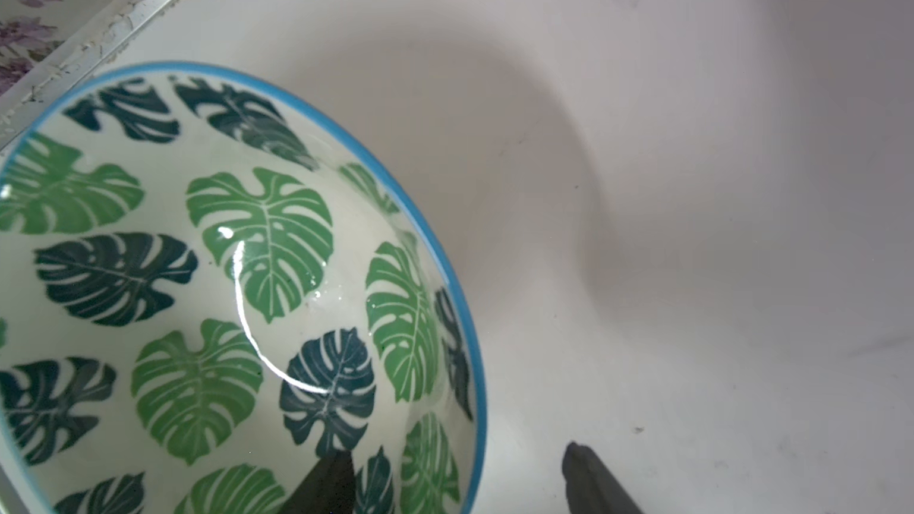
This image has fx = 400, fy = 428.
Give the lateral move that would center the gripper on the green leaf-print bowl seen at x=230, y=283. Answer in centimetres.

left by 7.5

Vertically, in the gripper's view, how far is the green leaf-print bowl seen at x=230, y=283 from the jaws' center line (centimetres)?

up by 1.7

